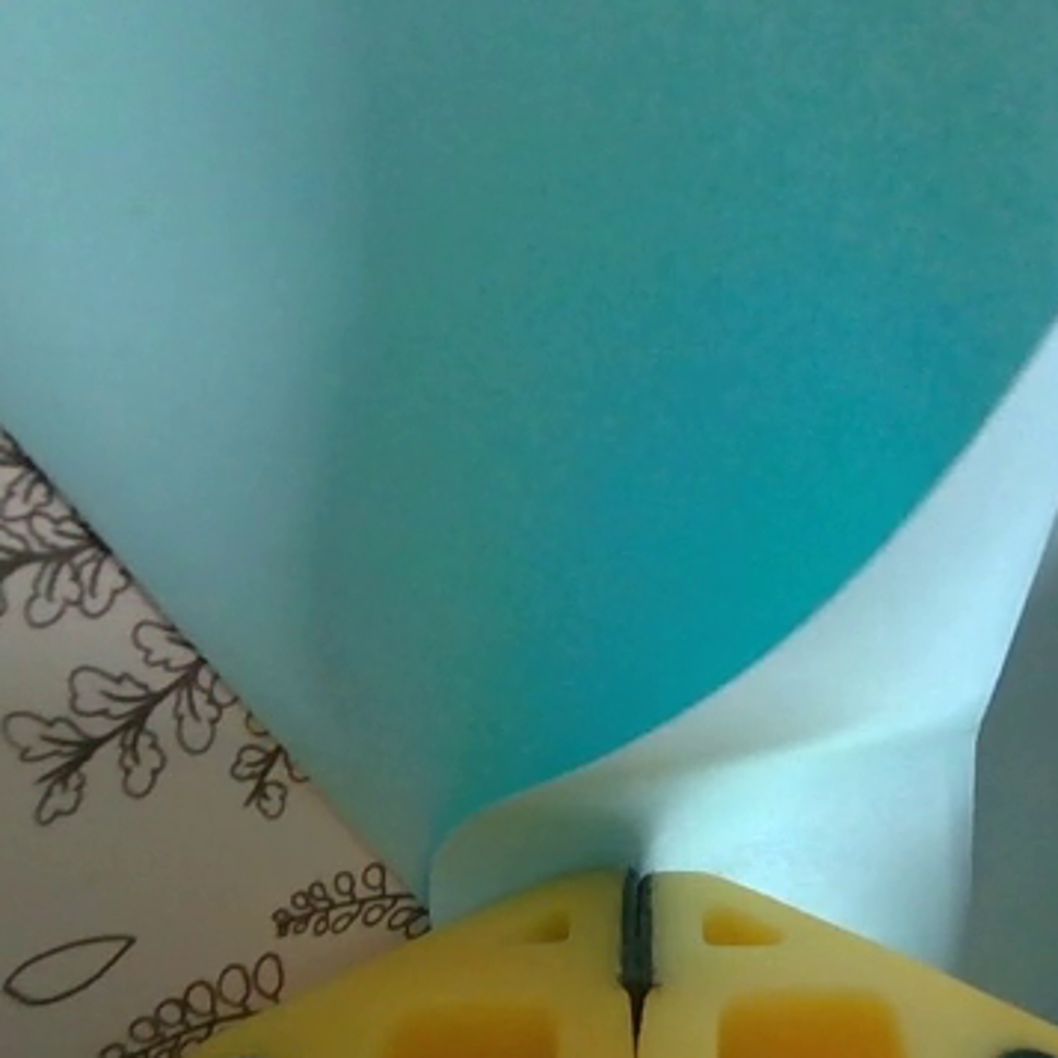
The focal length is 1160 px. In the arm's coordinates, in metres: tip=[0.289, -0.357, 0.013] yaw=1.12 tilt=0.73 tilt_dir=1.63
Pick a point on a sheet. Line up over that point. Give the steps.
Sheet: at (600, 327)
Spot straight below the gripper: (618, 920)
Error right in the picture ≈ -0.010 m
Error up in the picture ≈ 0.048 m
Picture right, in the arm's axes = (cos(yaw), sin(yaw)) = (cos(1.12), sin(1.12)) = (0.436, 0.900)
Picture up, in the arm's axes = (-sin(yaw), cos(yaw)) = (-0.900, 0.436)
Move = error right * picture right + error up * picture up = -0.010 * (0.436, 0.900) + 0.048 * (-0.900, 0.436) = (-0.048, 0.012) m
Target = tip + move = (0.289, -0.357) + (-0.048, 0.012) = (0.241, -0.345) m
Distance to move = sqrt((-0.048)^2 + 0.012^2) = 0.049 m
Lined up before moving (within 0.02 m)? 0.049 >= 0.02, so no
